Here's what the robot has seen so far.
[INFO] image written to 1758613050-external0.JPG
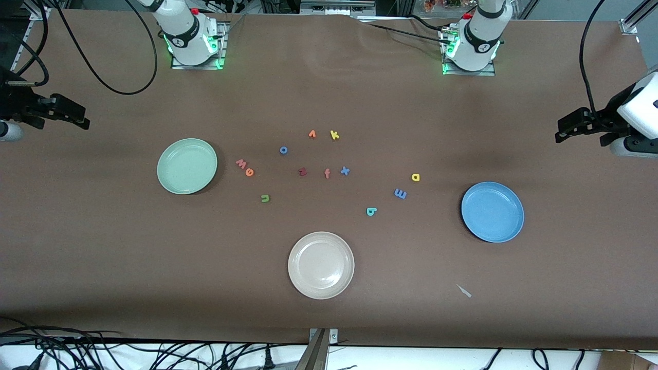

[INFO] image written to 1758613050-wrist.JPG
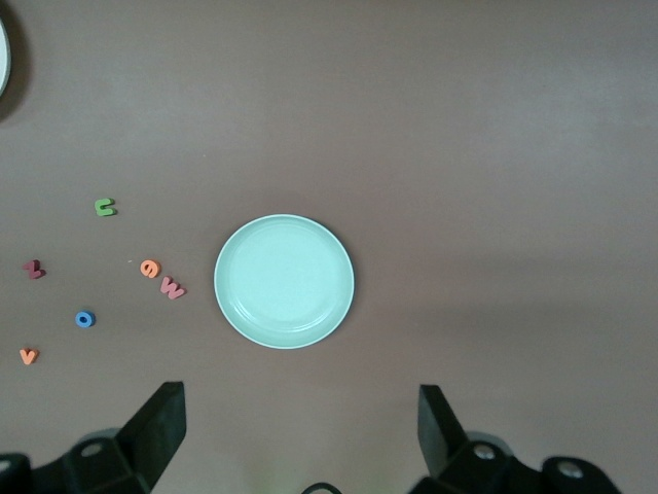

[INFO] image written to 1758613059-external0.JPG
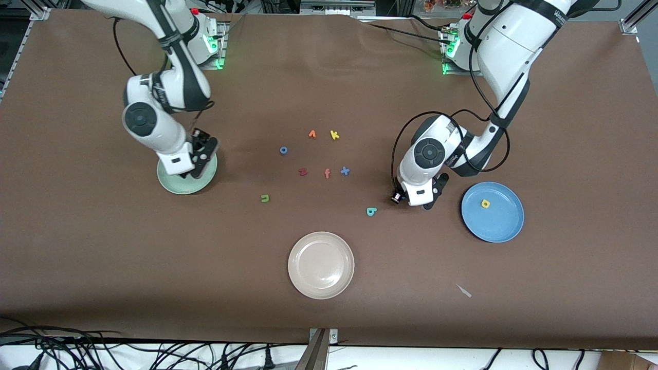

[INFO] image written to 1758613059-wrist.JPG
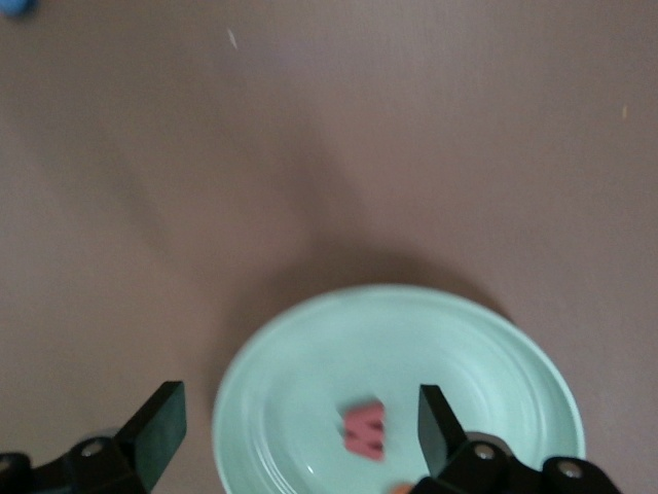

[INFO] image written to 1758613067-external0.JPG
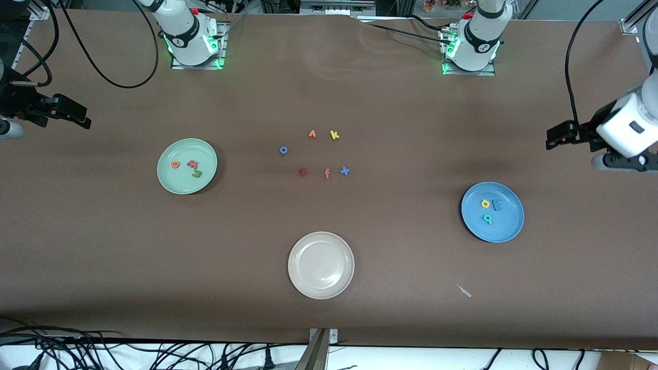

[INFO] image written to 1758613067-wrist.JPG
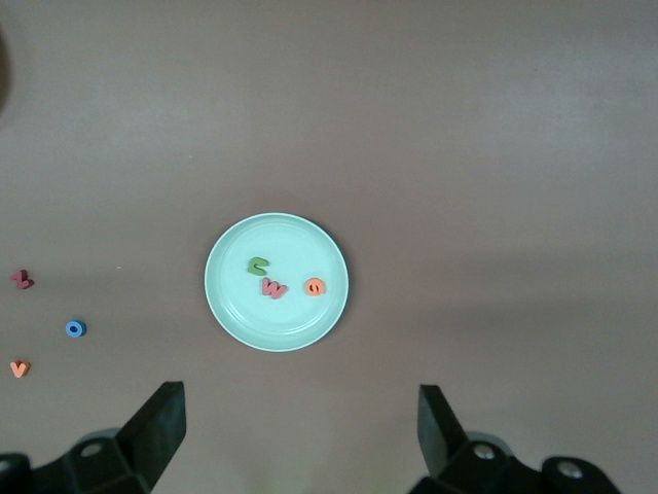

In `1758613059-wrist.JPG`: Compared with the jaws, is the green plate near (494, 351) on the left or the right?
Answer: I'd say right.
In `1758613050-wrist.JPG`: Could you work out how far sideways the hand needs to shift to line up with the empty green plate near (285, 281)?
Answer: Best guess: 2.1 inches left.
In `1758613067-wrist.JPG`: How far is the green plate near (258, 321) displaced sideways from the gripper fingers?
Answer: Estimate: 3.6 inches left.
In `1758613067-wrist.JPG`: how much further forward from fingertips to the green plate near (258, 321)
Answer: 16.0 inches ahead.
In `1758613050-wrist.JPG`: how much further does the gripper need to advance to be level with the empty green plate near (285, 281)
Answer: 16.5 inches ahead.
